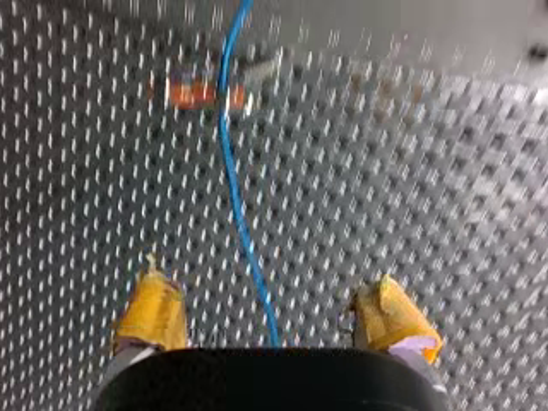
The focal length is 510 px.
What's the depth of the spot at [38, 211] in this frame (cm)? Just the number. 42.7
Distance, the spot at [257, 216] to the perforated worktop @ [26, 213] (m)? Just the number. 0.197
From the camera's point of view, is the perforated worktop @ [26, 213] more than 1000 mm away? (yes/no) No.
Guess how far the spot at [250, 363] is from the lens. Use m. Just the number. 0.092
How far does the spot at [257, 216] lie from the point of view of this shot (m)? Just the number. 0.396
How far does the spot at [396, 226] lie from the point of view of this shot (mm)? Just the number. 380
